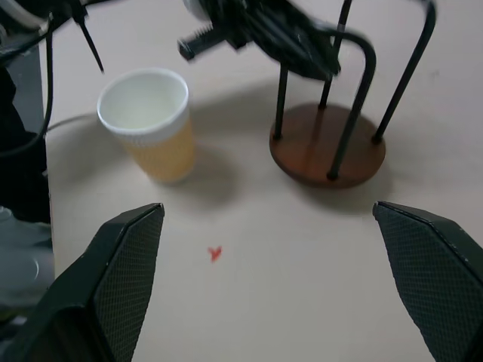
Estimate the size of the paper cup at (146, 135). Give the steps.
Physical span ≈ 9.4 cm
Edges: (139, 70), (151, 177)
Span in pixels = √((151 − 139)² + (177 − 70)²) = 108 px
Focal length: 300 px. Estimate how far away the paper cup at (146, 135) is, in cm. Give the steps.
Distance from the camera = focal length × physical span / span in pixels = 300 × 9.4 / 108 = 26.1 cm
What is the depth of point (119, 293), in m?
0.065
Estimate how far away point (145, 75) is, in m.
0.253
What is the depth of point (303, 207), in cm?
27.0
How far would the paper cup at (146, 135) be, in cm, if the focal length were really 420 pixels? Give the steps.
Distance from the camera = focal length × physical span / span in pixels = 420 × 9.4 / 108 = 36.6 cm
